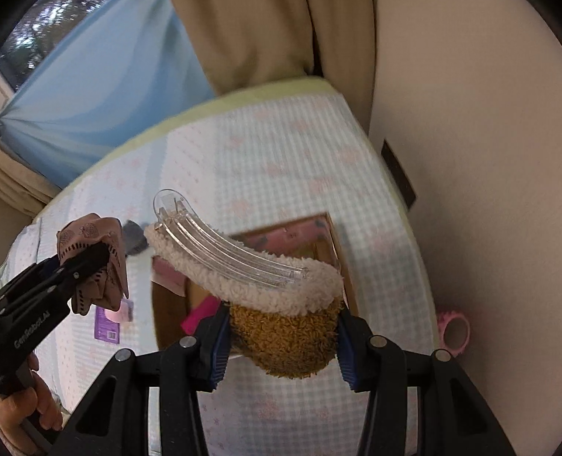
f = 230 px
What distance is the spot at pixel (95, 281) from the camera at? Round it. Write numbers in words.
fifteen centimetres
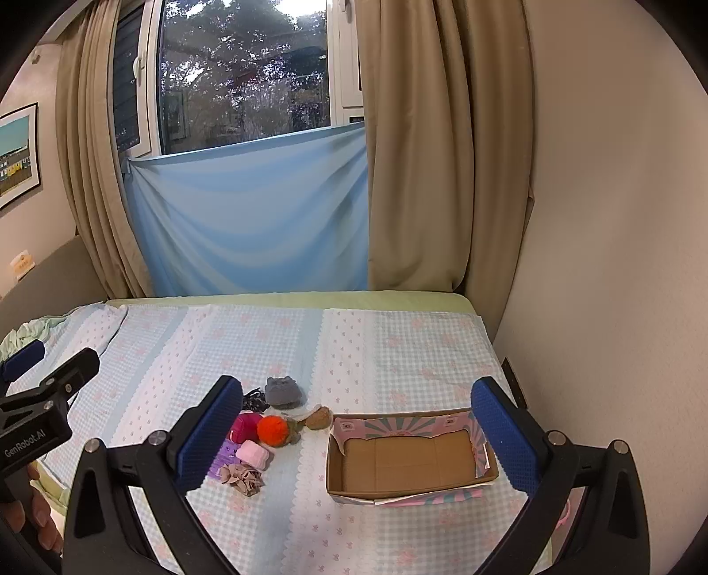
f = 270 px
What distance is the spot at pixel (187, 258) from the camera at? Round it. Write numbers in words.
one hundred sixteen centimetres
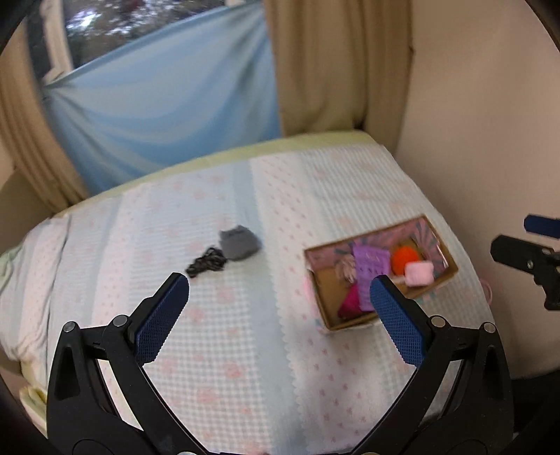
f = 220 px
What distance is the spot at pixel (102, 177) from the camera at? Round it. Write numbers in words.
one hundred one centimetres
